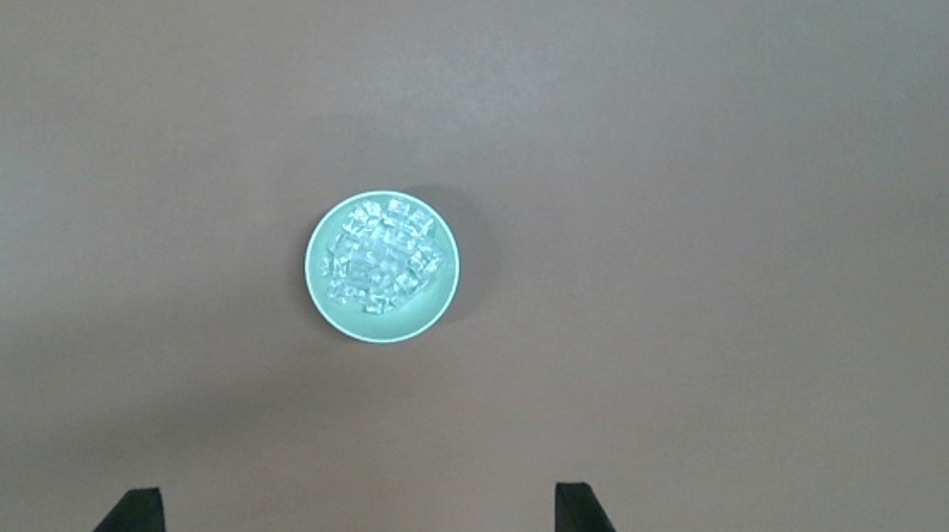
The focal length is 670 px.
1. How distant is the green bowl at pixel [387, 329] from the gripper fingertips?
43.9 cm
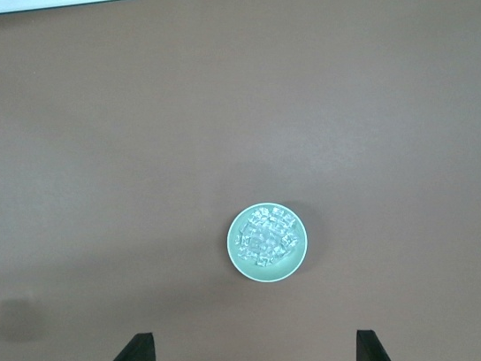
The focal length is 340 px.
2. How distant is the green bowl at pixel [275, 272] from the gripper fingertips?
43.3 cm
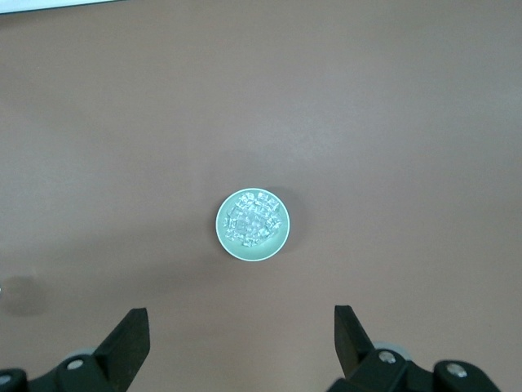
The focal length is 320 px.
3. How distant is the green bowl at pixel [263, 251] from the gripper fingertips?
43.3 cm
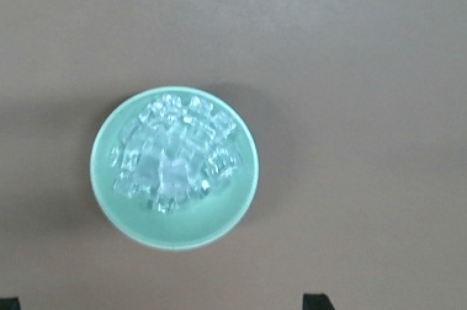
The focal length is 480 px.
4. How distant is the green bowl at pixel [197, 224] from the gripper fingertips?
24.4 cm
